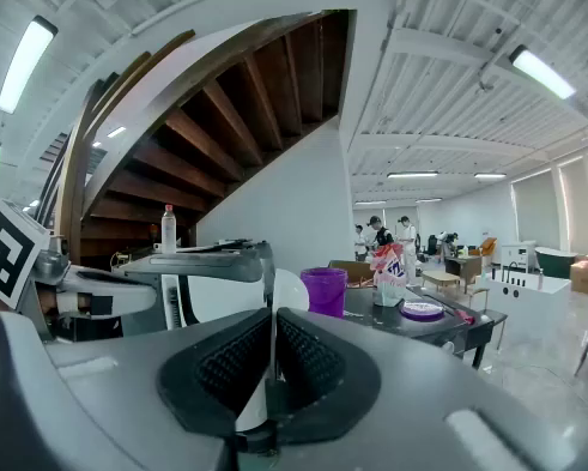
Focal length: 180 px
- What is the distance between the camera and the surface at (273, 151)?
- 1.8 meters
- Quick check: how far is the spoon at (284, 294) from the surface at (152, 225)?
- 1.7 meters
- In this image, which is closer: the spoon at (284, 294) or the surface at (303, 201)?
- the spoon at (284, 294)
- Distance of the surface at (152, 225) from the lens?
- 1.3 meters
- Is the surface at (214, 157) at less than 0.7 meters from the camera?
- no
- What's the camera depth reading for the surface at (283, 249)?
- 1.9 meters
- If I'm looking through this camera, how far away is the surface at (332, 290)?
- 0.6 meters
